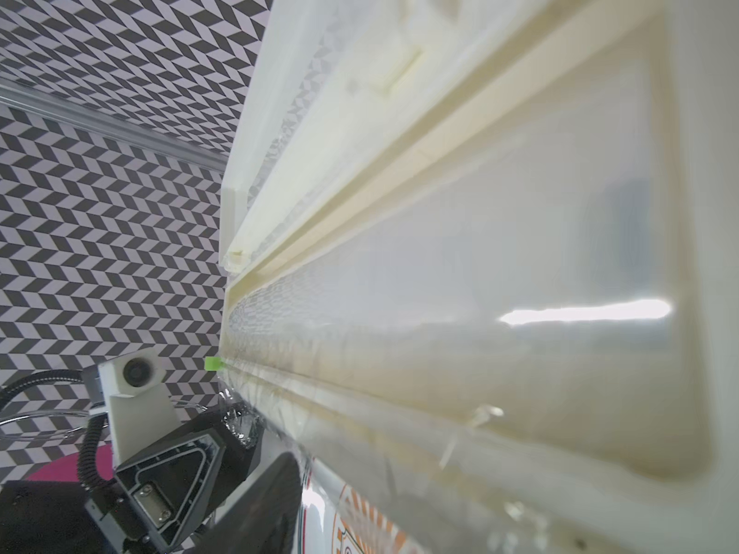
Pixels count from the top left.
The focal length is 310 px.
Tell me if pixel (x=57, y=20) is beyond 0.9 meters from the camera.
No.
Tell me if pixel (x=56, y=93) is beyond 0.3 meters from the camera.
Yes.
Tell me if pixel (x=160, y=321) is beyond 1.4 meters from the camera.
No.
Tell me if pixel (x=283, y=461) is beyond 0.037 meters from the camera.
Yes.
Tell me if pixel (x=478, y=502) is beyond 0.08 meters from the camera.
Yes.
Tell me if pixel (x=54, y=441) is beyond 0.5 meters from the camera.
Yes.
